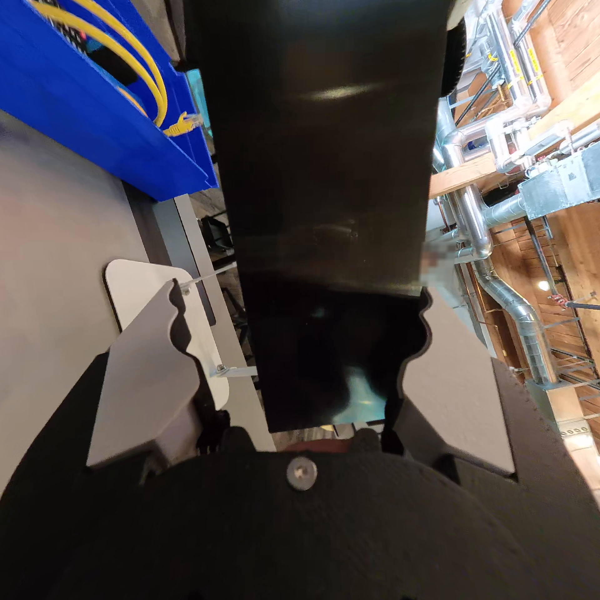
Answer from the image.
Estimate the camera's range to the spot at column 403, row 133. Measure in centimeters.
roughly 8.1 cm
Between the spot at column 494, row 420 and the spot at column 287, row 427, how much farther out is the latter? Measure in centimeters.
roughly 6.4 cm
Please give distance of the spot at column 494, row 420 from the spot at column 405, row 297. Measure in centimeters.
roughly 5.0 cm
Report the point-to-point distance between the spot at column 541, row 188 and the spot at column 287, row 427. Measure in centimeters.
roughly 267.1 cm
